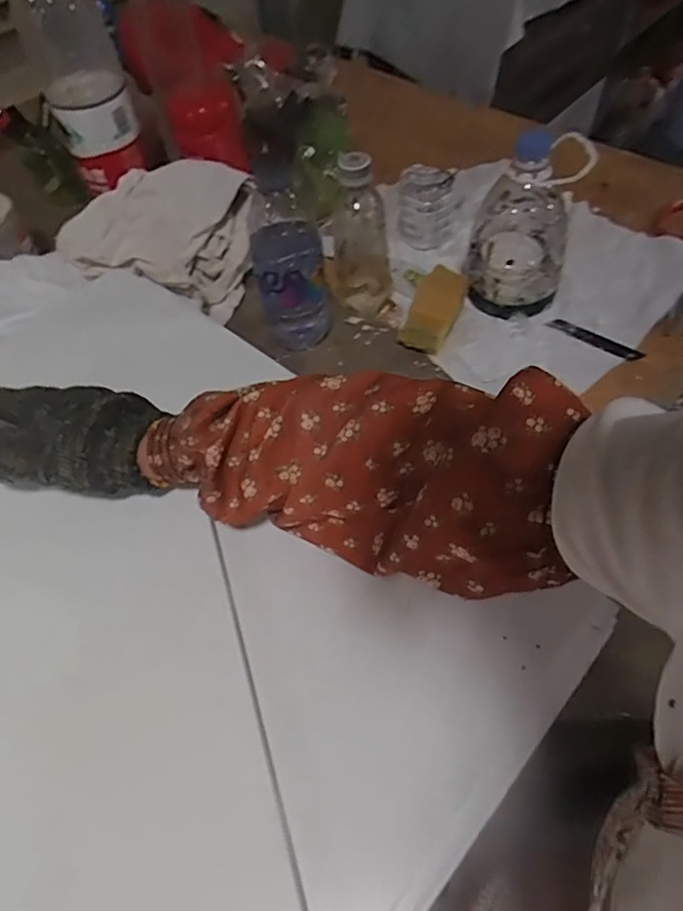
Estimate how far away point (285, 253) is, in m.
0.558
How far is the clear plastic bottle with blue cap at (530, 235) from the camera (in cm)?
59.9
